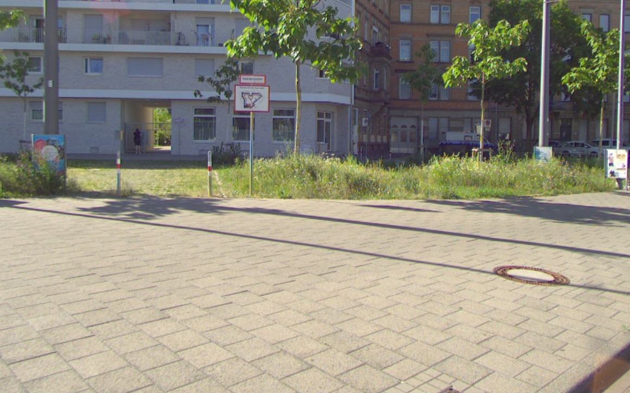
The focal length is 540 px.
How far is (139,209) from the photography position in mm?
9311

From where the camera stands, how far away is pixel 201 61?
36.2m

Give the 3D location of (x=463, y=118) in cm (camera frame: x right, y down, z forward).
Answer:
(1481, -751, 5366)

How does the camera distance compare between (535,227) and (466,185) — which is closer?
(535,227)

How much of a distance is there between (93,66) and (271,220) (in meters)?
32.2

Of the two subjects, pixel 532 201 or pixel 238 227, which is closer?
pixel 238 227

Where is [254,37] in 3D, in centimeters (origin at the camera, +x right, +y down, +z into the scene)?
(-150, -377, 1292)

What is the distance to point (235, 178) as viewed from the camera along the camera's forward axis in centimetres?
1478

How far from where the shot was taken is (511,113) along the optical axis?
54.1 m

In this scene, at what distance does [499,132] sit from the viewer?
54.1 m

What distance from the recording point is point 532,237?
8.04 m

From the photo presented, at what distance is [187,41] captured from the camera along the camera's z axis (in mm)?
35622

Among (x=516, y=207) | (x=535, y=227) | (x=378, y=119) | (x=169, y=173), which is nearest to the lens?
(x=535, y=227)

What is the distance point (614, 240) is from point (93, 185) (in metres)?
10.9

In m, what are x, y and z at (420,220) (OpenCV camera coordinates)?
(1.75, 0.37, 9.07)

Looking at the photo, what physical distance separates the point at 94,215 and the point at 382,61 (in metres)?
39.5

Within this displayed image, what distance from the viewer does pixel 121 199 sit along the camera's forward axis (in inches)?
412

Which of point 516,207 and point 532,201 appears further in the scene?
point 532,201

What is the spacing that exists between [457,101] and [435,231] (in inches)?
1887

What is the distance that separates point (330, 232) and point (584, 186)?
10.9 meters

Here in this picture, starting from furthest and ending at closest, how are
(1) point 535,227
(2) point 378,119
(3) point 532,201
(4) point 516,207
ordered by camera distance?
(2) point 378,119 > (3) point 532,201 > (4) point 516,207 > (1) point 535,227

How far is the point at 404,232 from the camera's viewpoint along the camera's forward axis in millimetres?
7983

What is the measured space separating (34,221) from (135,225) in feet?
5.17
